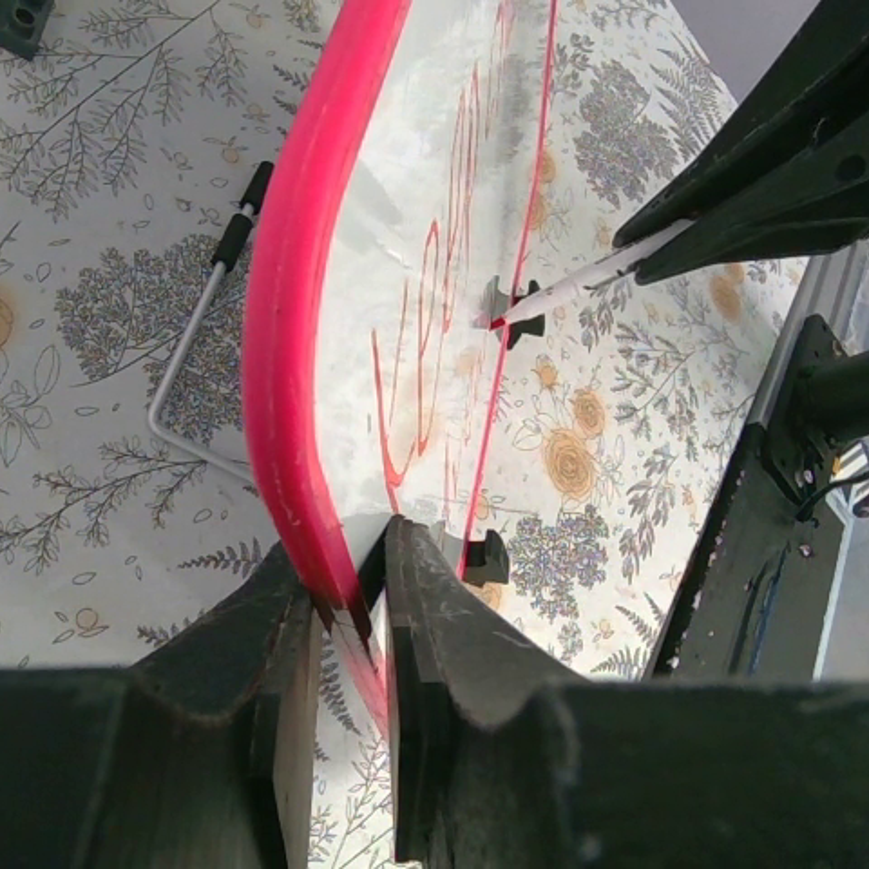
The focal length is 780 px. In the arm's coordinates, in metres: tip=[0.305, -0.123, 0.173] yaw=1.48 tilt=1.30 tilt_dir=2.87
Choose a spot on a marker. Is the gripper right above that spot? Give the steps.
Marker: at (616, 267)
Spot straight below the gripper: (115, 635)
Offset right in the image ≈ 0.130 m
Offset up in the image ≈ 0.128 m
Image right, in the arm's axes = (cos(yaw), sin(yaw)) = (cos(1.48), sin(1.48)) = (0.091, 0.996)
Image up, in the arm's axes = (-sin(yaw), cos(yaw)) = (-0.996, 0.091)
Move = offset right × image right + offset up × image up = 0.130 × (0.091, 0.996) + 0.128 × (-0.996, 0.091) = (-0.116, 0.141) m
New position = tip + move = (0.305, -0.123) + (-0.116, 0.141) = (0.189, 0.018) m
Length of the move = √((-0.116)² + 0.141²) = 0.183 m
Lined up (within 0.02 m)? 0.183 ≥ 0.02, so no
